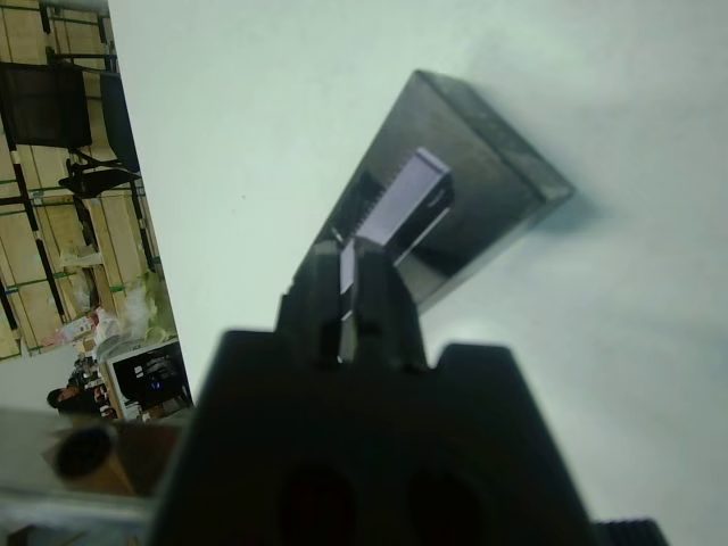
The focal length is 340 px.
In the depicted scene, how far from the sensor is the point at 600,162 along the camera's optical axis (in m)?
0.092

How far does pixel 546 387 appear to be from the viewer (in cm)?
11.8

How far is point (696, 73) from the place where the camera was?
0.073m

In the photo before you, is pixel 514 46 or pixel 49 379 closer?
pixel 514 46

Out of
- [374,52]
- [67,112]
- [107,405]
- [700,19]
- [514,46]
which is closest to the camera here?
[700,19]

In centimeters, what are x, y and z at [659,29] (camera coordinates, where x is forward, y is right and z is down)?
(7.6, 7.5, -5.9)

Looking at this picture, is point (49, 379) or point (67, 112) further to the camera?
point (49, 379)

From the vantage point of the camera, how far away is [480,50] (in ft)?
0.350

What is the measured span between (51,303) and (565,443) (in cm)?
305.6

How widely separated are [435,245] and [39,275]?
118.41 inches

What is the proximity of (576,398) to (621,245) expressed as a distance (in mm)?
53

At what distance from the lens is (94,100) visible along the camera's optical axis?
2036mm

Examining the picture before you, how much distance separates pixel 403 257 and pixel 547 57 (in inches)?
2.81

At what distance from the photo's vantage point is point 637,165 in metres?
0.086

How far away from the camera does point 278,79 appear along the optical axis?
186 mm

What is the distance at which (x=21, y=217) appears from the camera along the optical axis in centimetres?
215.3

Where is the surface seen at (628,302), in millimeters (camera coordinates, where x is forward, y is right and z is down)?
(95, 81, 8)

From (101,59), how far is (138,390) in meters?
3.297

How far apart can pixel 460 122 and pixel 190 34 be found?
0.255 m

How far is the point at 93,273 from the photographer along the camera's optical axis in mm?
2283

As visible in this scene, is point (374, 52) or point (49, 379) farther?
point (49, 379)

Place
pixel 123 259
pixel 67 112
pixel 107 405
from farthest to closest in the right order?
1. pixel 107 405
2. pixel 123 259
3. pixel 67 112

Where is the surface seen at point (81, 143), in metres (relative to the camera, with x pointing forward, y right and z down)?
(1.875, -1.479, -0.737)
